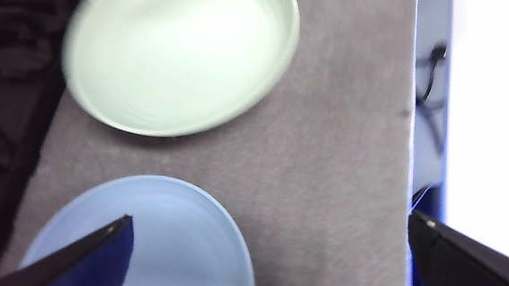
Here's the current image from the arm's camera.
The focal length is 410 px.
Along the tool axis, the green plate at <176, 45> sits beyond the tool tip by 32.6cm.
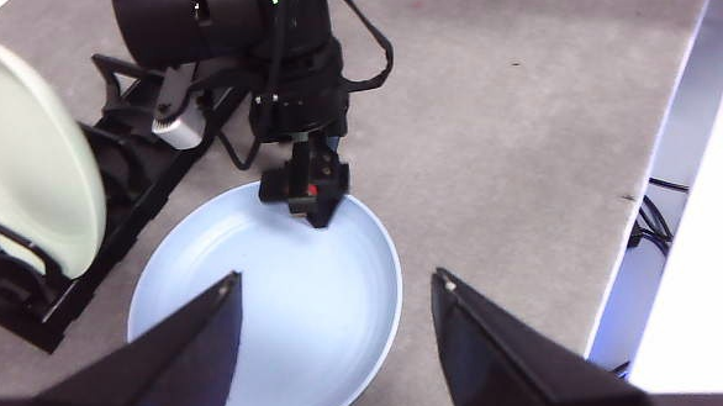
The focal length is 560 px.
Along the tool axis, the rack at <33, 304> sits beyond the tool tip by 26.1cm.
